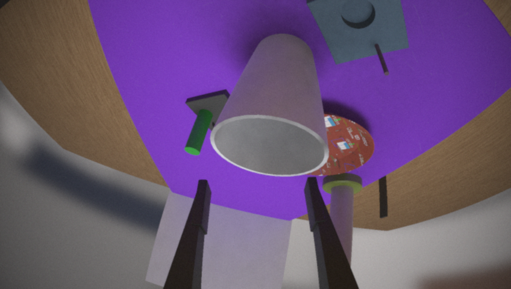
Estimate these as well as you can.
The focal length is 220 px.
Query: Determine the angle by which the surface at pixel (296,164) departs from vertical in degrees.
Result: 7
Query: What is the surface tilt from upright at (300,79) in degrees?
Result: 7
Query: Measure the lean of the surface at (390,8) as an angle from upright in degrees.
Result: 90
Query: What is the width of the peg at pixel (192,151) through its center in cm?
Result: 2.2
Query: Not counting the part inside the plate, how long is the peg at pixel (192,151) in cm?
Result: 6.3
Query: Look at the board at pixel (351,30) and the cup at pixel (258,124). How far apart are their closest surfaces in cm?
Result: 1.8
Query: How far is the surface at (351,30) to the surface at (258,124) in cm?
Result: 12.2
